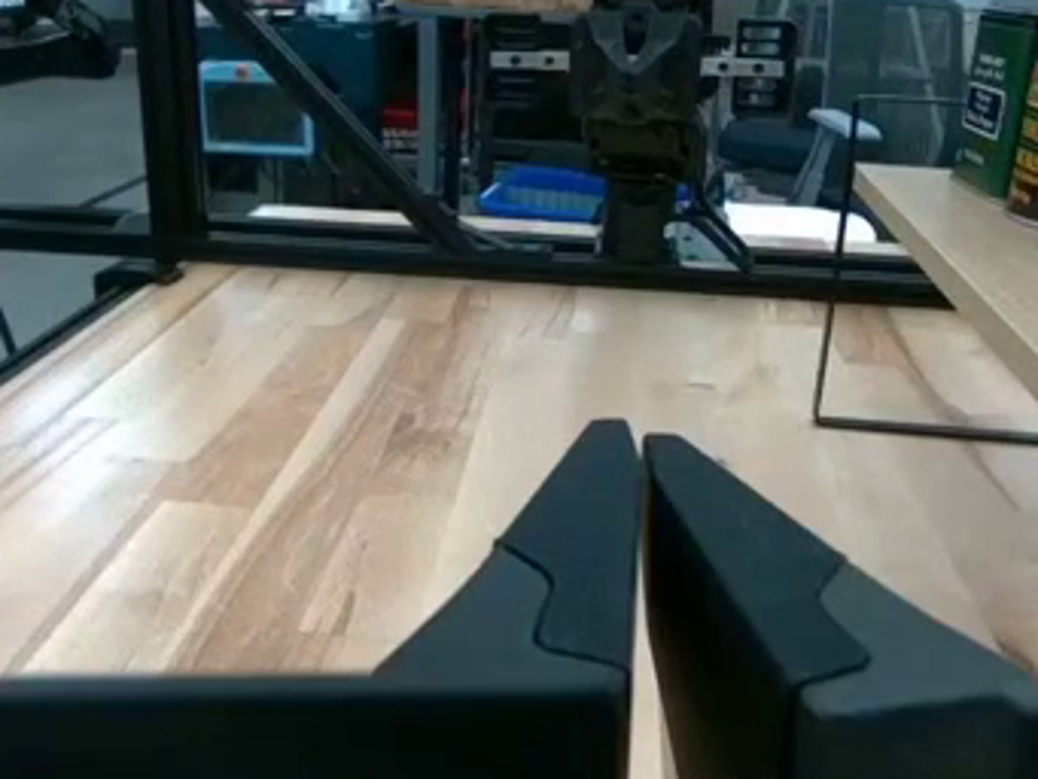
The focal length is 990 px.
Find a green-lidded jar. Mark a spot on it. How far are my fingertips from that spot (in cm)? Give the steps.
Where the fingertips would meet: pixel (640, 474), depth: about 10.9 cm
Green-lidded jar: pixel (1006, 31), depth: about 43.1 cm
Forward = object depth - fingertip depth = 43.1 - 10.9 = 32.2 cm
Right of the fingertips: about 19.2 cm
Down from the fingertips: about -13.9 cm
Straight-line distance = sqrt(forward^2 + right^2 + down^2) = sqrt(32.2^2 + 19.2^2 + (-13.9)^2) = 40.0 cm
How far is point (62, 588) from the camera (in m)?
0.387
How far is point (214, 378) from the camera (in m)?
0.577
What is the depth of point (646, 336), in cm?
67.0
